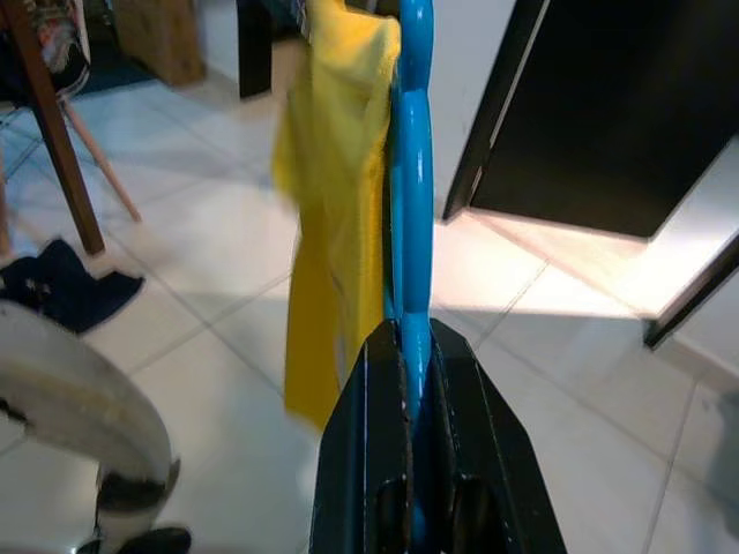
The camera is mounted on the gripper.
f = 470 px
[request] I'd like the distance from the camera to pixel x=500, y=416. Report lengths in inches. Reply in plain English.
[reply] About 2.9 inches.
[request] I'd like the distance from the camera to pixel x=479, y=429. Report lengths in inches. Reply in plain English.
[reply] About 2.8 inches.
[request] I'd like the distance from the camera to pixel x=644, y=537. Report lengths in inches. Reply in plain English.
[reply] About 35.2 inches.
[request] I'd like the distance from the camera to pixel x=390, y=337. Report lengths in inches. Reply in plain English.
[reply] About 3.5 inches.
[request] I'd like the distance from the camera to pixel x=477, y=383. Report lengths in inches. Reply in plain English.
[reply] About 3.1 inches.
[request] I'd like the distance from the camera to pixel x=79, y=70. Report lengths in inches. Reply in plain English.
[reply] About 39.1 inches.
